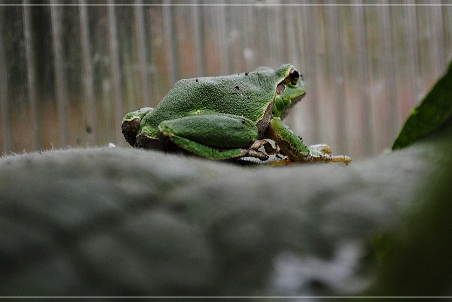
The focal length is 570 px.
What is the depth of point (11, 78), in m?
0.170
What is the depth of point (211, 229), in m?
0.065
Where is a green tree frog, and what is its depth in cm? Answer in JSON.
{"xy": [229, 118], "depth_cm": 11.4}
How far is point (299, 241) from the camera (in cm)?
6.5
